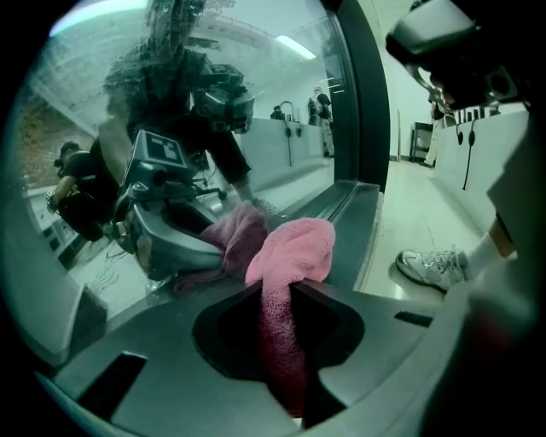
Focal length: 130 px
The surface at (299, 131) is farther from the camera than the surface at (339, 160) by 0.829 m.
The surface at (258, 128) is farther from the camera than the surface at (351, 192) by 0.522 m.
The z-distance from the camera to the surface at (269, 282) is 0.087 m.
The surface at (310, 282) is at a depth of 0.084 m.
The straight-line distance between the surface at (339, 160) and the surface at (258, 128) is 0.727 m.
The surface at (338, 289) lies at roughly 0.067 m from the camera.
